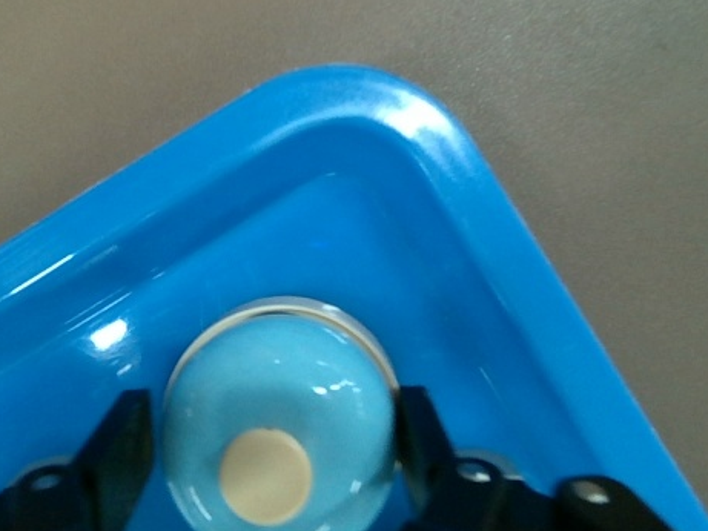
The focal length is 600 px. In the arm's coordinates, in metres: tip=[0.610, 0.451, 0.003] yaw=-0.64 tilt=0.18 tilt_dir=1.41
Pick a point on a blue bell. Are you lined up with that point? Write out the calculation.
Blue bell: pixel (278, 421)
Spot straight below the gripper: (274, 411)
Gap right in the picture ≈ 0.006 m
Gap up in the picture ≈ 0.010 m
Picture right, in the arm's axes = (cos(yaw), sin(yaw)) = (cos(-0.64), sin(-0.64)) = (0.802, -0.597)
Picture up, in the arm's axes = (-sin(yaw), cos(yaw)) = (0.597, 0.802)
Move = gap right · picture right + gap up · picture up = 0.006 · (0.802, -0.597) + 0.010 · (0.597, 0.802) = (0.011, 0.004) m
Goal = tip + move = (0.610, 0.451) + (0.011, 0.004) = (0.621, 0.455) m
Distance to move = √(0.011² + 0.004²) = 0.012 m
Lined up (within 0.02 m)? 0.012 < 0.02, so yes
